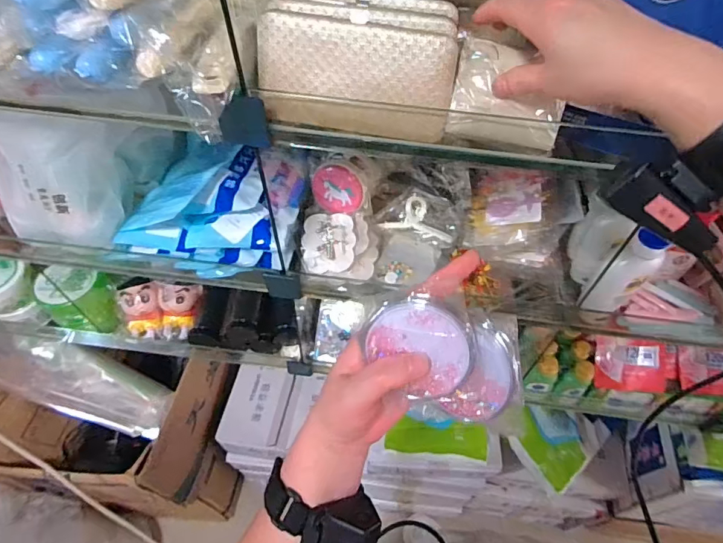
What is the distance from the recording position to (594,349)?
0.711m

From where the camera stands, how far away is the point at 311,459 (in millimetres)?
328

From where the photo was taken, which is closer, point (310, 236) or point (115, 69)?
point (115, 69)

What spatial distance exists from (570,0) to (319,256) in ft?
1.269

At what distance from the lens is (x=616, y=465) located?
1008mm

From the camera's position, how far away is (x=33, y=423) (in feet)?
2.975

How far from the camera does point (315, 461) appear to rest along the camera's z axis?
1.072ft

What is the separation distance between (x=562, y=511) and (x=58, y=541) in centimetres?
110.1

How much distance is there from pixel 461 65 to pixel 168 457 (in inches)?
34.88

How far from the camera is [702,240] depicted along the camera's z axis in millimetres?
266

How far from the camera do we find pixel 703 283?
0.555 m

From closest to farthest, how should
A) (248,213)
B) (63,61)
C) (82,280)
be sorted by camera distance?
1. (63,61)
2. (248,213)
3. (82,280)

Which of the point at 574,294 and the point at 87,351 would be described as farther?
the point at 87,351

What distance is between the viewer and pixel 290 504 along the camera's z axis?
1.073 ft

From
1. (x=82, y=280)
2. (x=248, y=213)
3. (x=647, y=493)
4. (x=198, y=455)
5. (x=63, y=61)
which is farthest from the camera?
(x=198, y=455)

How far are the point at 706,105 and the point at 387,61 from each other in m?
0.212

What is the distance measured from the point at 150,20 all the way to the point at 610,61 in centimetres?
31.2

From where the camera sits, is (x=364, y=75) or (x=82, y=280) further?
(x=82, y=280)

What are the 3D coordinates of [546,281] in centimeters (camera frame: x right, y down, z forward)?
(24.4, 1.3, 59.0)

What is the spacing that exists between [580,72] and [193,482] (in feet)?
3.598

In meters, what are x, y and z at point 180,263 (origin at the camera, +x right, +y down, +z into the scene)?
(-0.230, -0.010, 0.611)

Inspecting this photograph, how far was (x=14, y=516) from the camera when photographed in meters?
0.964

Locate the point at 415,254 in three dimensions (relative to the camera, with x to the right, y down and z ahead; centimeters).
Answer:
(7.6, -2.4, 63.1)
